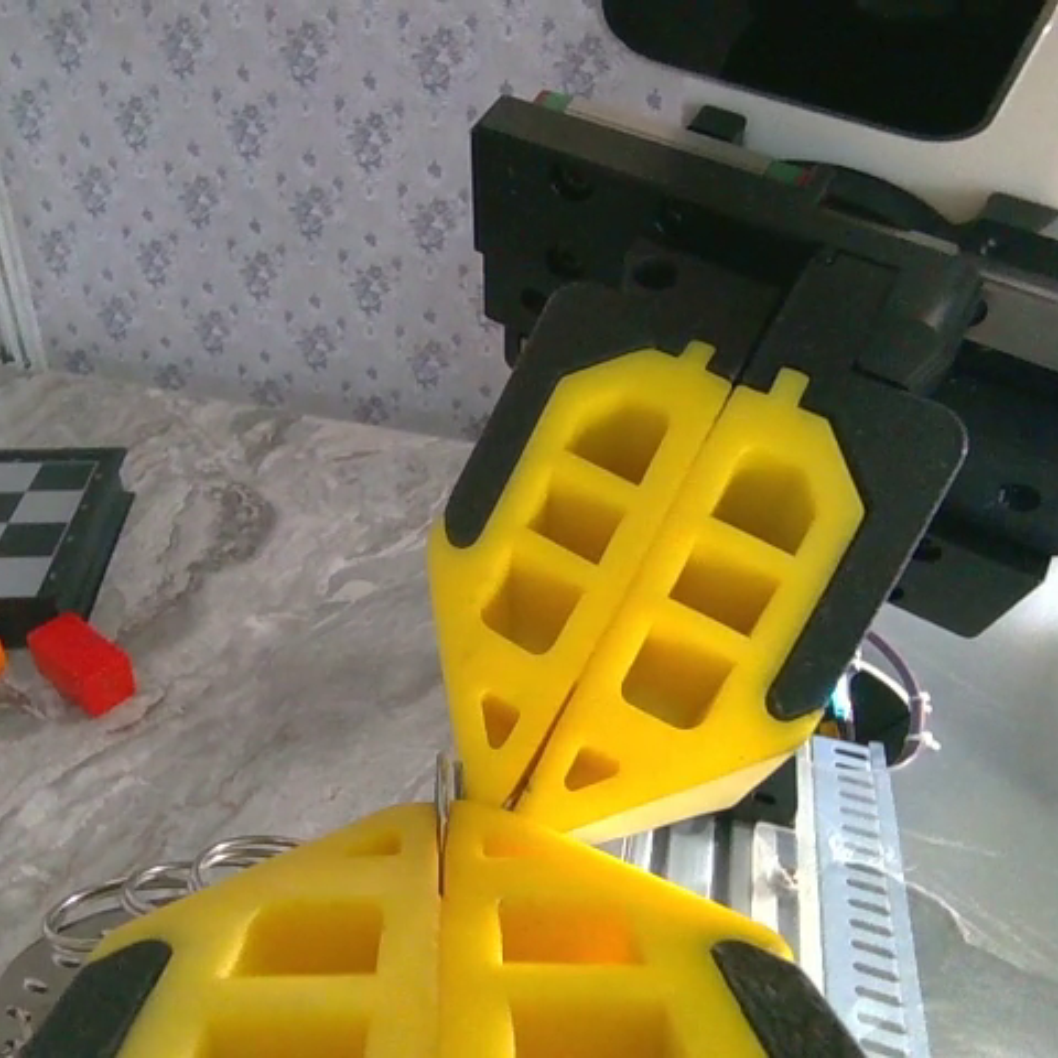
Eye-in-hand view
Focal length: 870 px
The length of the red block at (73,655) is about 2.6 inches.
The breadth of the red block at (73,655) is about 1.4 inches.
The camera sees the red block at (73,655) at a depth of 19.2 inches.
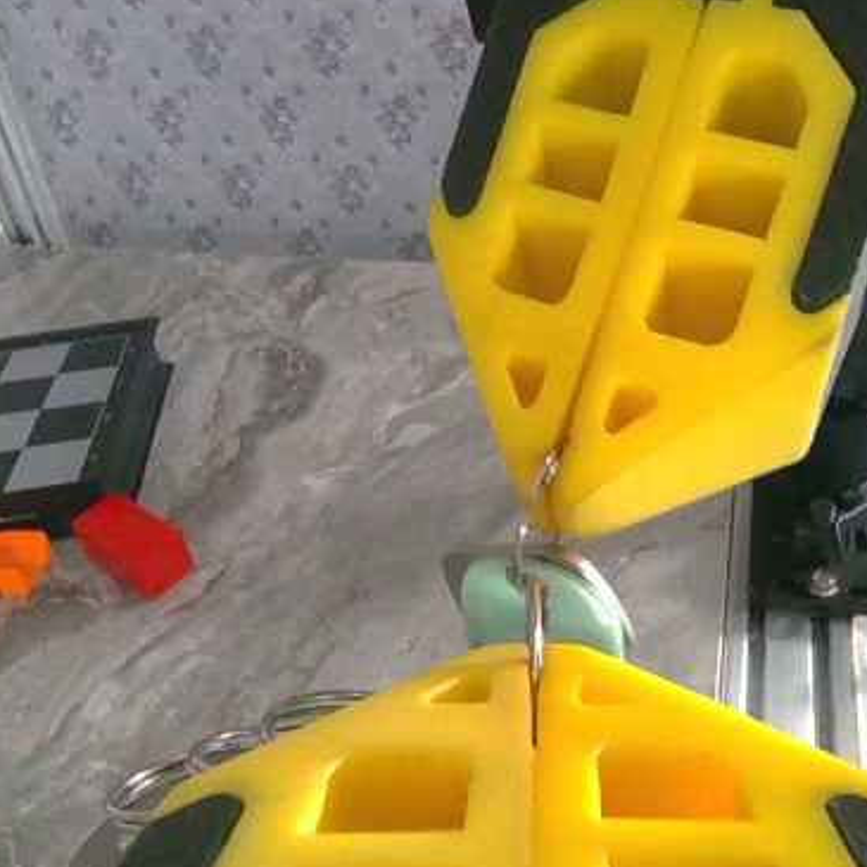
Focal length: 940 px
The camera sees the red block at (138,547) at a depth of 19.3 inches.
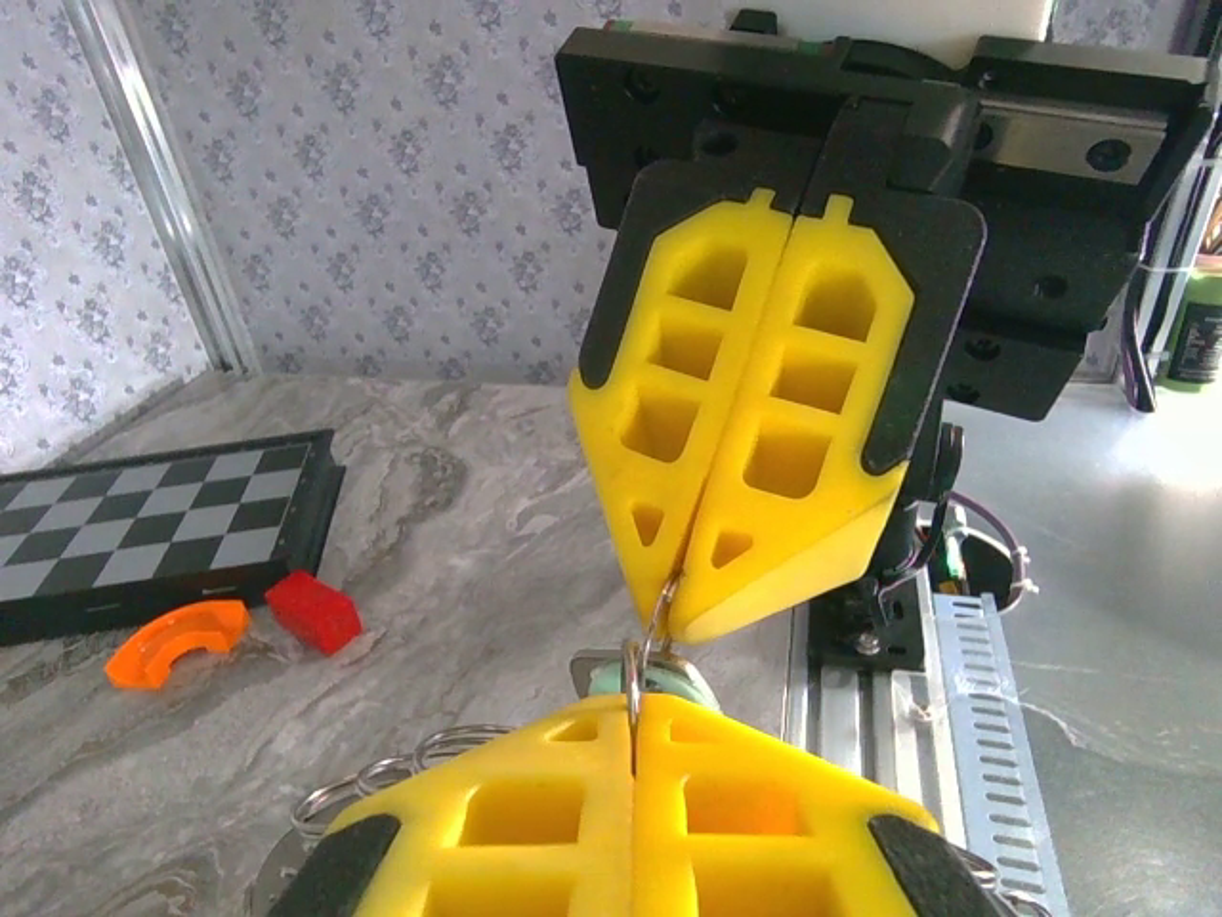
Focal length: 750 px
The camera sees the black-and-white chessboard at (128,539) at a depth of 21.8 inches.
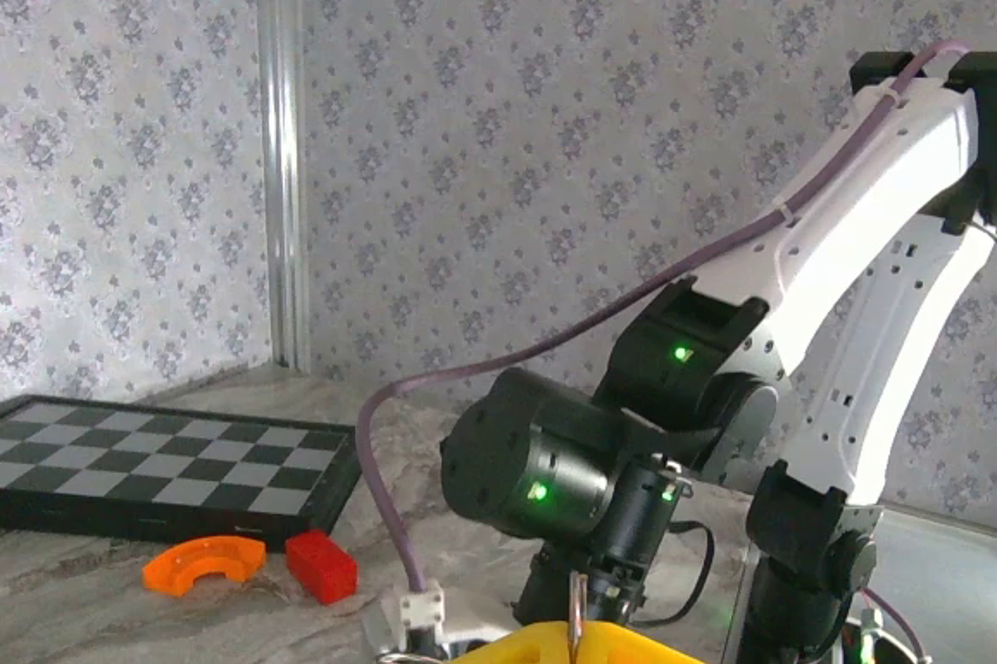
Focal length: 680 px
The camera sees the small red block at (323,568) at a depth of 20.6 inches.
